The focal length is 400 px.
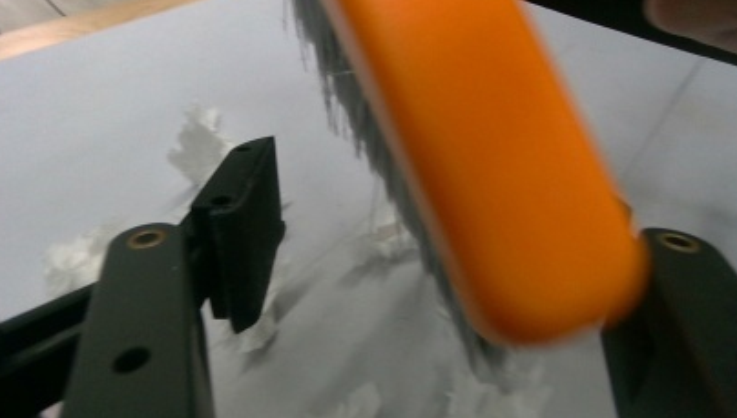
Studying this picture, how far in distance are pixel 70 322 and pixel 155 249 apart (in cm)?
2.1

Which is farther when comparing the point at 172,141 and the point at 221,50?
the point at 221,50

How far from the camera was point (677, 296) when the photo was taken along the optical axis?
0.218 ft

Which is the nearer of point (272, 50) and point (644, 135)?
point (644, 135)

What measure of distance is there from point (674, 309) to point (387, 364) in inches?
4.57

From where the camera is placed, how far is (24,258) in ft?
0.606

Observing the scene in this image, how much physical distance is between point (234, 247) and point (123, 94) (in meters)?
0.253

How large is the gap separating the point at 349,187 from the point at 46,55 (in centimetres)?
27.2

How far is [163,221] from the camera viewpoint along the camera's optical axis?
0.203 meters

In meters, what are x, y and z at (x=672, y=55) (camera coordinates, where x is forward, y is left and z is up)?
(0.343, -0.263, 0.133)

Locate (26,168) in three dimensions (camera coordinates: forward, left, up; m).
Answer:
(0.222, 0.196, 0.023)

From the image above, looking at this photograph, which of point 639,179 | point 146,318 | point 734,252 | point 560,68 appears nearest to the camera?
point 146,318

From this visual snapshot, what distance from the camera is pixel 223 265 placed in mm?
85

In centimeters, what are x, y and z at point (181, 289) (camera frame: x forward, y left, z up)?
(6.6, 3.1, -1.4)

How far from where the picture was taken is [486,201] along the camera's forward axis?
0.072 meters

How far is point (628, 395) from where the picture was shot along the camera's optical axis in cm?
7.4

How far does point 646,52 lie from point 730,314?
0.371 meters

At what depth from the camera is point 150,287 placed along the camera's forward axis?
6.6 cm

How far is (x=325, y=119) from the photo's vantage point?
264 mm

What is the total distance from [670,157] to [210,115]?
0.980 ft

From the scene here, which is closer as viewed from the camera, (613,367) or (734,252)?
(613,367)

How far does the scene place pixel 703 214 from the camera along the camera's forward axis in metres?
0.224

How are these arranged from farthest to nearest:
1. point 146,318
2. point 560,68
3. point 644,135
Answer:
point 560,68
point 644,135
point 146,318
